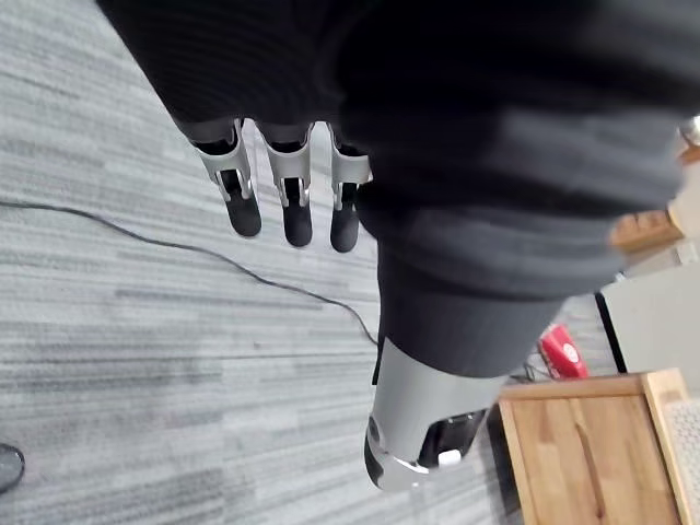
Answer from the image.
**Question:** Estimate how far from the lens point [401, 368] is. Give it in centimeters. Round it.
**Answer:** 7

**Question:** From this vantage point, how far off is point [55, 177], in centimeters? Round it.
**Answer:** 55

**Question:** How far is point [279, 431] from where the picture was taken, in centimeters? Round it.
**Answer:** 63

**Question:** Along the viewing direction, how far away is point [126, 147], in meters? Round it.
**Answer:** 0.63

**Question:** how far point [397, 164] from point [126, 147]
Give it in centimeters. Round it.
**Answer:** 76

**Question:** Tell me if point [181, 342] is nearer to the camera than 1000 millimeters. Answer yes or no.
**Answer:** Yes

